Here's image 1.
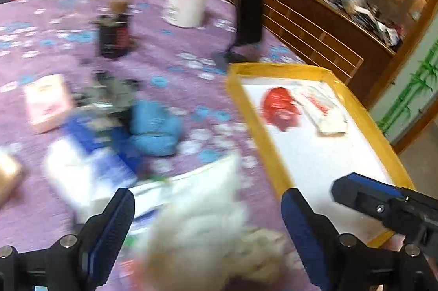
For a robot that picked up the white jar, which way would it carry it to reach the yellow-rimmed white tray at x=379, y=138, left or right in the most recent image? right
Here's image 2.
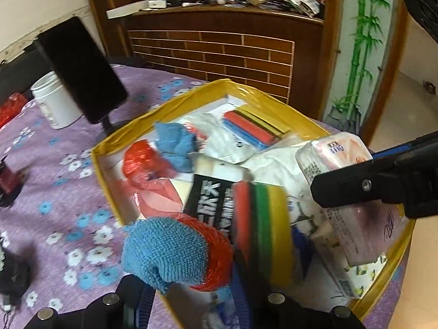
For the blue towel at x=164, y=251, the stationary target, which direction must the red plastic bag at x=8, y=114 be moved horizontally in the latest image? right
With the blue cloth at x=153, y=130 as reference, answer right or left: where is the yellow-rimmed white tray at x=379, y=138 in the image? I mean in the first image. right
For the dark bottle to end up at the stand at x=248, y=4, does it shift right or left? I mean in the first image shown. right
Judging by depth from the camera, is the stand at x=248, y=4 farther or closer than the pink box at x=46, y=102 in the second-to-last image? farther
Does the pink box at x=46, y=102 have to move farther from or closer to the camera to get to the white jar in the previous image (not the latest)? farther
